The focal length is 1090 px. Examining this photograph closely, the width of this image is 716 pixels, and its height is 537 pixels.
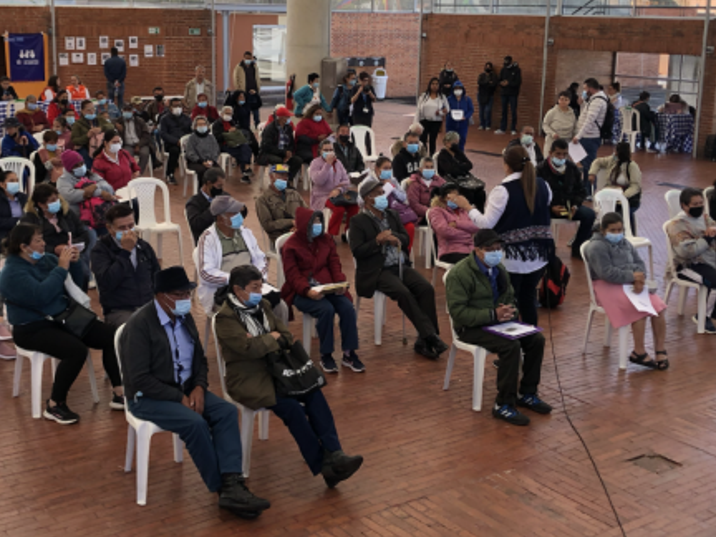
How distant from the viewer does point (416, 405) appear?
8.64 meters

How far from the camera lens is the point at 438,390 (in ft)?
29.5

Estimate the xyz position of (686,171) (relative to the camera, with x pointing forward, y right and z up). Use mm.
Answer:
(22094, 6644, 1958)

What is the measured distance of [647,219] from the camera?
54.2 ft

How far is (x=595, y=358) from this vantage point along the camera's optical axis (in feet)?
32.5

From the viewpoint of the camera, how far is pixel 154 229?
12.3m

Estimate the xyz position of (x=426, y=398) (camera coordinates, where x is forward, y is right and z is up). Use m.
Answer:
(8.80, 0.55, -1.05)

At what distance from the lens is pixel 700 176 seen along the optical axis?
21.5 meters

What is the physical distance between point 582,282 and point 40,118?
9.16 m

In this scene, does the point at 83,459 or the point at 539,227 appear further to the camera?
the point at 539,227

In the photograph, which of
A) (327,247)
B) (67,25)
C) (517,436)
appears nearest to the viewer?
(517,436)

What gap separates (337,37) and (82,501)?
32600 mm

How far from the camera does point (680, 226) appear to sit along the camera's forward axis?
10.7 m

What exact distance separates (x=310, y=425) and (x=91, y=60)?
2492cm

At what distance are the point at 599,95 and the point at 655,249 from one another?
12.1ft

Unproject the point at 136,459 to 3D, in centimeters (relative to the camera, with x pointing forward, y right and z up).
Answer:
(709, -144, -124)

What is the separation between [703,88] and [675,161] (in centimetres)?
181

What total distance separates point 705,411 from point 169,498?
4.31 meters

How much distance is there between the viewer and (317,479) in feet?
23.8

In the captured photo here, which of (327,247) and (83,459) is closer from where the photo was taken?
(83,459)

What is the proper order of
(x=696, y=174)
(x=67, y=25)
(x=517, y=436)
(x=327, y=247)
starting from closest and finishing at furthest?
(x=517, y=436) → (x=327, y=247) → (x=696, y=174) → (x=67, y=25)

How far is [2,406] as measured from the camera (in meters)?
8.34

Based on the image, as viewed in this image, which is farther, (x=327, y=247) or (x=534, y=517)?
(x=327, y=247)
